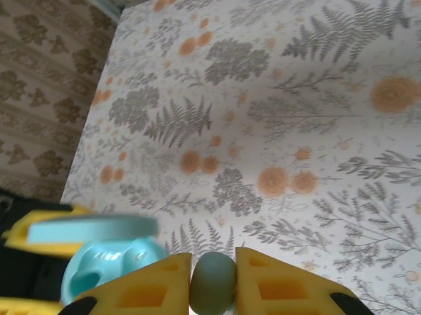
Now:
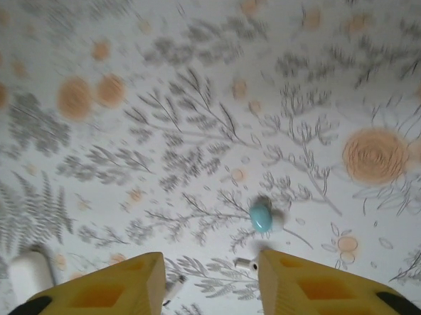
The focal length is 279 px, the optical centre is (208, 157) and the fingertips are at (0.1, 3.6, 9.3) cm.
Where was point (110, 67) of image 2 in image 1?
[308, 166]
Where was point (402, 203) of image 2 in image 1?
out of view
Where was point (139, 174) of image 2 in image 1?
[316, 251]
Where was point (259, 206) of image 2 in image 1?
out of view
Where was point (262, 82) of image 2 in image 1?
out of view
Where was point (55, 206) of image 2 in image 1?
[232, 255]
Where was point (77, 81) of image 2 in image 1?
[278, 170]
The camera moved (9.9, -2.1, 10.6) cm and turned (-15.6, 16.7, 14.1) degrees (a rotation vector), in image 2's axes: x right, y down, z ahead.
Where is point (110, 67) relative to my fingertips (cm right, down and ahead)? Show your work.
In image 1: (308, 166)
Lens distortion: small
Without the rotation = (308, 166) rotated by (15.6, -16.7, -14.1) degrees = (215, 76)
Disparity in x = 215 - 110 = 105 px
Pixels from centre = 215 - 208 = 7 px
Depth = (focal length · move right - pixels from centre · move ahead) / disparity = (279 · 9.9 - 7 · 10.6) / 105 = (2762.1 - 74.2) / 105 = 2687.9 / 105 = 25.6 cm
Right of the camera ≈ -9.1 cm
Down from the camera ≈ -8.4 cm
From the fingertips = (right, down, depth) - fingertips = (-9.1, -8.4, 25.6) - (0.1, 3.6, 9.3) = (-9.2, -12.0, 16.3) cm
Is that point where the fingertips would close? no
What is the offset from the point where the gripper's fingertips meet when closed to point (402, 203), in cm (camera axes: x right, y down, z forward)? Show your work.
In image 1: out of view, so can't triangulate
Depth ≈ 18.6 cm
Right of the camera ≈ 13.1 cm
Down from the camera ≈ 3.1 cm
From the fingertips = (right, down, depth) - fingertips = (13.1, 3.1, 18.6) - (0.1, 3.6, 9.3) = (13.0, -0.5, 9.3) cm
Is that point where the fingertips would close? no
